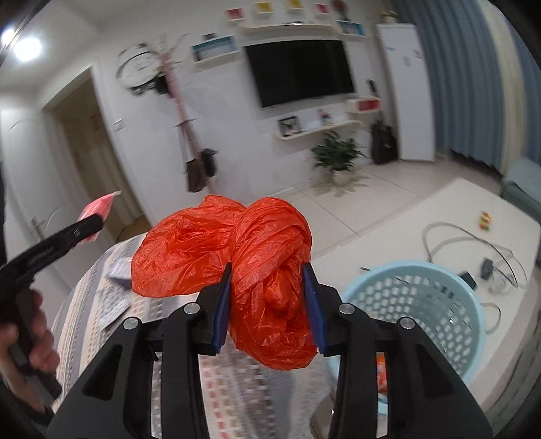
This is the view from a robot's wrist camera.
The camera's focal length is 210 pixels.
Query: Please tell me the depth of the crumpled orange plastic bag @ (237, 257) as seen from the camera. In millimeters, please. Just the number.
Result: 110
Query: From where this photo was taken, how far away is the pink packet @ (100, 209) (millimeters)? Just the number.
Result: 169
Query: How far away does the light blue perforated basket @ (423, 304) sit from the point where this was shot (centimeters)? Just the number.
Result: 31.8
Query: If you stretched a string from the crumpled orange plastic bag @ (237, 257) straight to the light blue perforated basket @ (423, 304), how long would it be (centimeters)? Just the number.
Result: 42.1
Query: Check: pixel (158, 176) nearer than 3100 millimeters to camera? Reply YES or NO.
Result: YES
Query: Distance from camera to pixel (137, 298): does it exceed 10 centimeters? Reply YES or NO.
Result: YES
